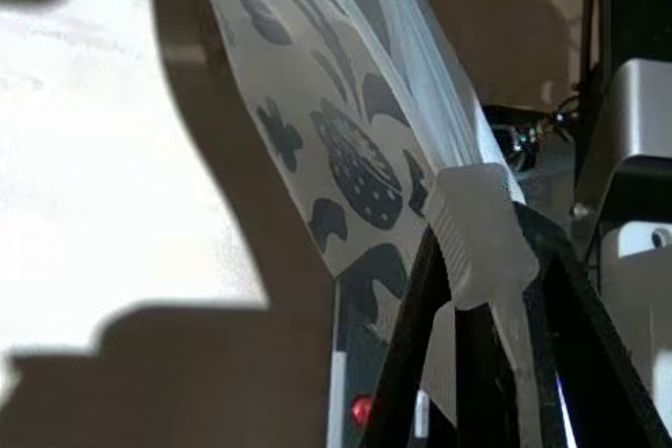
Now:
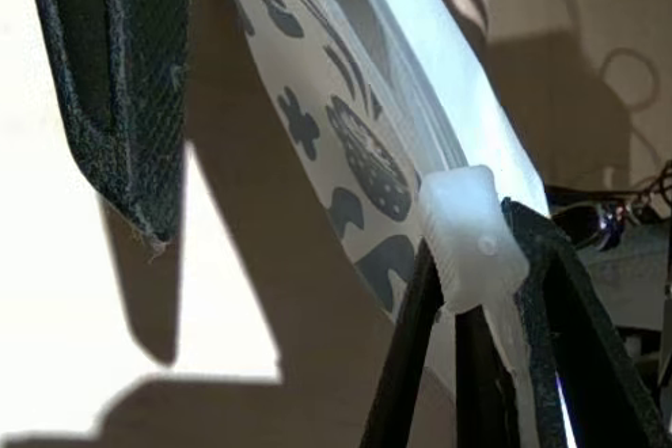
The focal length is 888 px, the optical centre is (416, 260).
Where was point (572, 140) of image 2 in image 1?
[507, 57]
